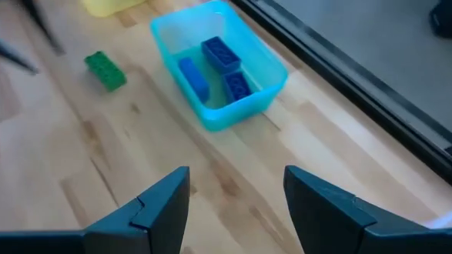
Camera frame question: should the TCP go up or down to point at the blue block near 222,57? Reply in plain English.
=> Direction: up.
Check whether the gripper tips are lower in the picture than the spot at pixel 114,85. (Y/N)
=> Y.
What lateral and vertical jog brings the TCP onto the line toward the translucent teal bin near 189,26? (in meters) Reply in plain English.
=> Move 0.060 meters left and 0.080 meters up.
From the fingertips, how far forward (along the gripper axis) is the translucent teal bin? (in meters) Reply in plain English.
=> About 0.331 meters.
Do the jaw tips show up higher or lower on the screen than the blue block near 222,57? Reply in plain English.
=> The jaw tips are lower in the camera image.
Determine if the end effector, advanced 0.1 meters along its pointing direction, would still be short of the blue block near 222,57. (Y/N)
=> Y
